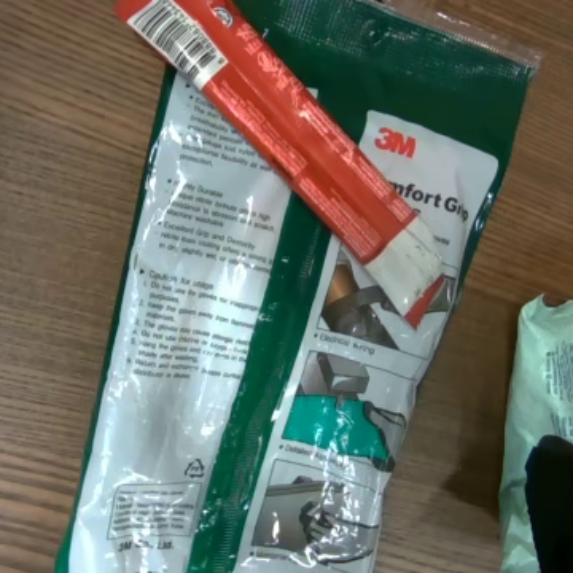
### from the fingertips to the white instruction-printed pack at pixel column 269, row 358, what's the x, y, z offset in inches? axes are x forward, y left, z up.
(4.1, -0.2, 0.2)

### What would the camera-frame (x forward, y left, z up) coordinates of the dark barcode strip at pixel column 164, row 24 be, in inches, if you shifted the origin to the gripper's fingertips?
(2.9, 1.2, 4.7)

